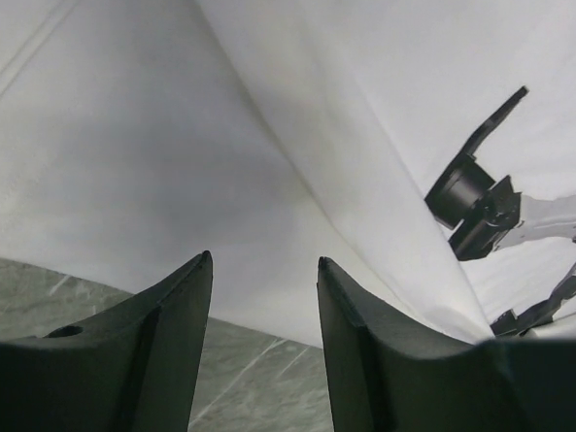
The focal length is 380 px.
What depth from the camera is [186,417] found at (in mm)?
112

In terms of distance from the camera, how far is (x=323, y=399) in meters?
0.310

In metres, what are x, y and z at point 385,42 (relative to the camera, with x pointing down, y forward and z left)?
(-0.071, 0.157, -0.040)

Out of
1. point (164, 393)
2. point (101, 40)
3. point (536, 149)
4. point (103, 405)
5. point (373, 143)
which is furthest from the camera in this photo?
point (536, 149)

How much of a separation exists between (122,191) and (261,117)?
6.3cm

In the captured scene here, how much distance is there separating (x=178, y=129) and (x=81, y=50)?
0.132ft

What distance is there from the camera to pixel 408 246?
0.238m

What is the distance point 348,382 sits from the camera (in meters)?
0.084

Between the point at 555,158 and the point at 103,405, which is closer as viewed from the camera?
the point at 103,405

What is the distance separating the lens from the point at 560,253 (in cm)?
32.0

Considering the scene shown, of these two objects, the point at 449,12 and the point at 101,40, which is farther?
the point at 449,12

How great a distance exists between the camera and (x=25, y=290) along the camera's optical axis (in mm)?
158

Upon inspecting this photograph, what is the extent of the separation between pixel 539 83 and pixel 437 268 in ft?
0.413

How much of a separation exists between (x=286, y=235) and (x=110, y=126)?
0.317ft

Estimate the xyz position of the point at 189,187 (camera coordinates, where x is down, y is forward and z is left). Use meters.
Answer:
(-0.012, 0.160, 0.042)

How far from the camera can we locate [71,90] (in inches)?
4.89

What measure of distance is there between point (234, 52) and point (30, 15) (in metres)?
0.063

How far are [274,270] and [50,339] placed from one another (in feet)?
0.471

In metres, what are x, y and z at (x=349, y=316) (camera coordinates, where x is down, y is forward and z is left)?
(0.023, 0.087, -0.014)

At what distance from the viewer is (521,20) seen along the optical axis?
6.95 inches

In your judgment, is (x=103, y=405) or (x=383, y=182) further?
(x=383, y=182)

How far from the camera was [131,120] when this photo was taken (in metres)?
0.137

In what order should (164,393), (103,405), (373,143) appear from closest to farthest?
(103,405) → (164,393) → (373,143)
